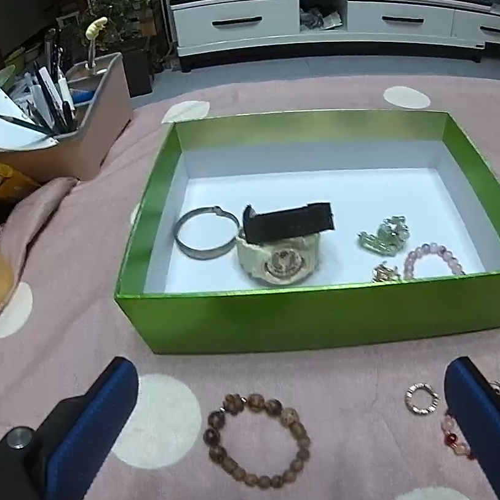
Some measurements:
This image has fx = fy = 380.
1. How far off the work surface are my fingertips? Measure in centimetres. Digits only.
11.9
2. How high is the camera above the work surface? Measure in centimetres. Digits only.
24.1
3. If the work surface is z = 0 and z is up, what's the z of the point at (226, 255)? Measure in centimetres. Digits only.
0.0
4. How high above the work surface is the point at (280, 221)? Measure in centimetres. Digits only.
5.6
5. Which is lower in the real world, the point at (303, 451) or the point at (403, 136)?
point at (303, 451)
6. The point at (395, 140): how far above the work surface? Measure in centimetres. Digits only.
3.6
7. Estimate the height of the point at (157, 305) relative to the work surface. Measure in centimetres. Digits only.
6.4
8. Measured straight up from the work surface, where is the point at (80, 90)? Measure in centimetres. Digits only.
7.2
